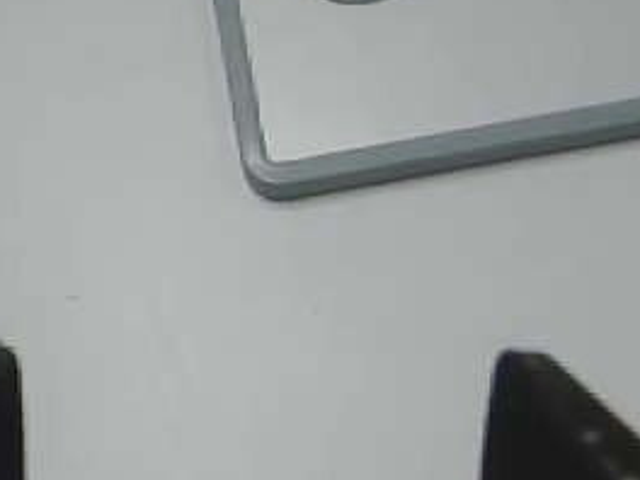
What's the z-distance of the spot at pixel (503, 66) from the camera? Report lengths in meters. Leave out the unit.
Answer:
0.359
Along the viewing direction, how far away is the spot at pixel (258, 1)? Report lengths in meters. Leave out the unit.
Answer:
0.371
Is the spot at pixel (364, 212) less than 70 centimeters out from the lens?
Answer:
Yep.
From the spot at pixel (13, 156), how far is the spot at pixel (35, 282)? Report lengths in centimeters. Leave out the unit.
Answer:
4.2
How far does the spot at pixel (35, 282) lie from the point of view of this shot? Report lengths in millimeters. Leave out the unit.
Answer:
344
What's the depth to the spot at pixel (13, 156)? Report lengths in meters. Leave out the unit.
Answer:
0.358
